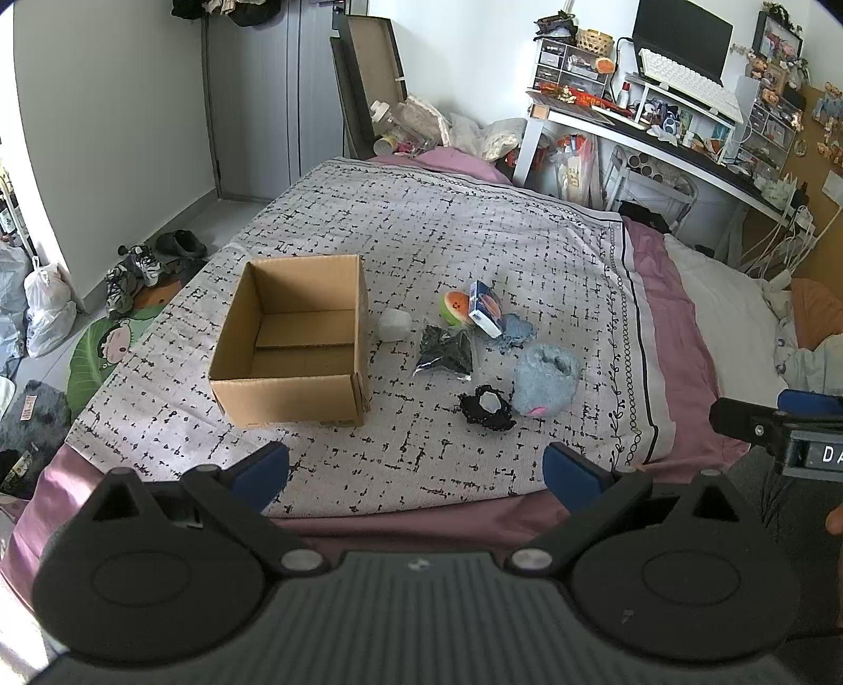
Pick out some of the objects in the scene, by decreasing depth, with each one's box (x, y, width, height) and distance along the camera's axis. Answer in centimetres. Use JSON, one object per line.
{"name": "white plastic bag", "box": [550, 135, 46, 71], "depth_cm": 107.2}
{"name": "white plastic bag", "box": [449, 113, 77, 50], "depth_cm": 100.4}
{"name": "green leaf-shaped mat", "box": [67, 305, 98, 114], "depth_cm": 93.5}
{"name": "orange and green toy", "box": [440, 291, 32, 35], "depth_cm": 51.8}
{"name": "blue-gray cloth", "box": [493, 314, 41, 38], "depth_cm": 51.5}
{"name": "blue and white box", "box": [468, 281, 36, 58], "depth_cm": 49.6}
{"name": "cardboard box", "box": [209, 255, 160, 173], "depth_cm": 49.0}
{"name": "clear bag of black material", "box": [413, 321, 64, 60], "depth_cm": 46.4}
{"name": "blue-gray cloth", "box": [512, 344, 68, 73], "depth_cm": 40.7}

